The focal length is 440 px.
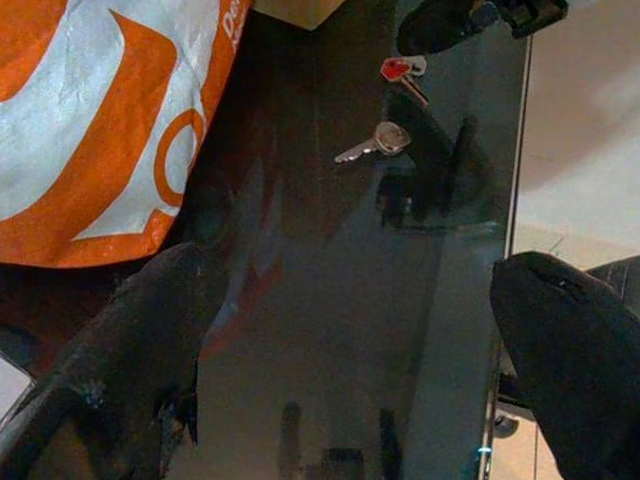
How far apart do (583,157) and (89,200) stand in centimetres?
76.9

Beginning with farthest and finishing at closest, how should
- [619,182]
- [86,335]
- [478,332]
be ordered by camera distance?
1. [619,182]
2. [478,332]
3. [86,335]

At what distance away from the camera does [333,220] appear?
0.294 meters

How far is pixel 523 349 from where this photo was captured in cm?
8.7

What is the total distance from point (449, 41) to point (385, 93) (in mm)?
79

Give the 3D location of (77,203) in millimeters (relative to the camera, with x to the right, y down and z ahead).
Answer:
(-118, -18, 210)

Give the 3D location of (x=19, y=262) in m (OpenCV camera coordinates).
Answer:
(-0.152, 0.011, 0.217)

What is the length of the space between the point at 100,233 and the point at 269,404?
0.132 meters

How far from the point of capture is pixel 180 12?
0.230m

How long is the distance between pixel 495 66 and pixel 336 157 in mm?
160

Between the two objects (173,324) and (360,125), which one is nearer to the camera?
(173,324)

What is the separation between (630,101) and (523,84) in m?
0.378

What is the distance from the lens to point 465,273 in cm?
27.8

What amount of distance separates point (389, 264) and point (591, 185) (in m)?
0.689

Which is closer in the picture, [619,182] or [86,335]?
[86,335]

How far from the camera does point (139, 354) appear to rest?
0.066 m

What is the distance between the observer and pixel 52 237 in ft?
0.696

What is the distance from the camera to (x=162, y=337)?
7.3cm

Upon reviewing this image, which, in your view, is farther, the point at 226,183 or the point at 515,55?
the point at 515,55

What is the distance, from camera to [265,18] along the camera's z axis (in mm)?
386

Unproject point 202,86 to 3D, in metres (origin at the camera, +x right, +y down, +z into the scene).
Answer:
(-0.073, -0.095, 0.268)

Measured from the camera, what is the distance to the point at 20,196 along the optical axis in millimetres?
186

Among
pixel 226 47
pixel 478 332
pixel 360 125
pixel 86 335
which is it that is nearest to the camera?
pixel 86 335
